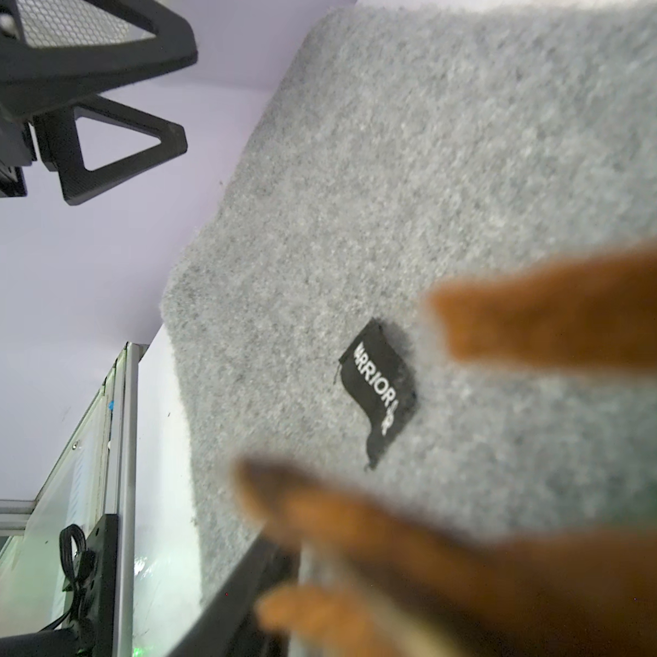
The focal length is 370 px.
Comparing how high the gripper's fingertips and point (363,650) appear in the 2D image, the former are higher.
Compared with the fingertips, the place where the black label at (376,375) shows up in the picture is higher.
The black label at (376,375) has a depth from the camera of 111 mm.
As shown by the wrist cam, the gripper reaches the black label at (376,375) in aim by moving up.
